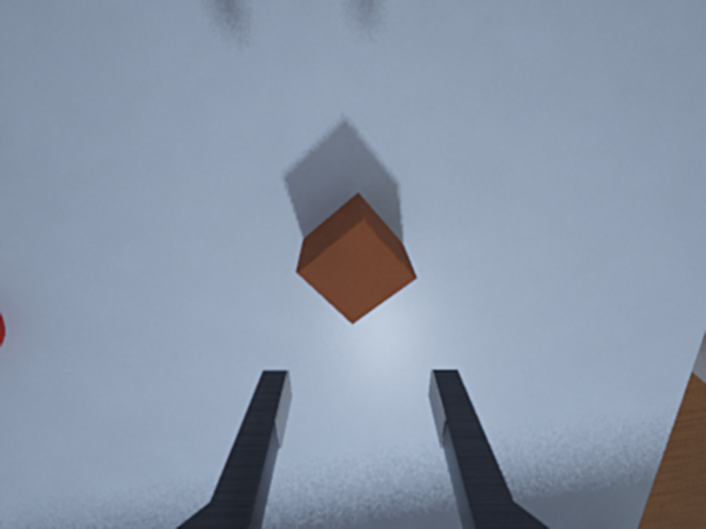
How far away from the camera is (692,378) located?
139.2 centimetres

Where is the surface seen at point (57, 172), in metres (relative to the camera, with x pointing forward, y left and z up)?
(0.206, 0.170, 0.053)

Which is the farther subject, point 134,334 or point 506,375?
point 506,375

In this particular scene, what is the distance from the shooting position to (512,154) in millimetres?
211

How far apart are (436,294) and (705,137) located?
0.182 metres

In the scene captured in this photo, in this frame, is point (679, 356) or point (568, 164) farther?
point (679, 356)

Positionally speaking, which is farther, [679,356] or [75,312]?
[679,356]

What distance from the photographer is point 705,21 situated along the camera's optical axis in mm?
184

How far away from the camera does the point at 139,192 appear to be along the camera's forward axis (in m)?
0.213

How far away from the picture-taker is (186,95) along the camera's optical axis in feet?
0.625

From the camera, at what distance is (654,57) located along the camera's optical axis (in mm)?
190

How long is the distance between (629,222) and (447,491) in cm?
29.9

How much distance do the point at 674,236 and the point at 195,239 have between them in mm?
316

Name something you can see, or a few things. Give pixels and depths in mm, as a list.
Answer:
- cube (355, 261): 187 mm

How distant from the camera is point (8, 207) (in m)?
0.214

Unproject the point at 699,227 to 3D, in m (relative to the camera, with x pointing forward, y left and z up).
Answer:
(0.237, -0.230, 0.024)

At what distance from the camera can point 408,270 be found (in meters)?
0.191

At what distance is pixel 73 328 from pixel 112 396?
6.7 centimetres
